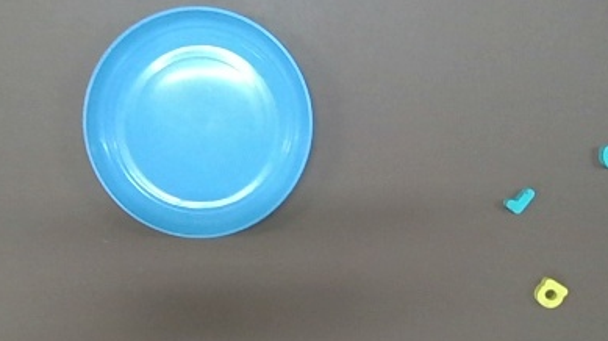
From the viewpoint of this photo, the blue plate is 53.1 centimeters away.
From the image, the width of the blue plate is estimated at 19.6 centimeters.
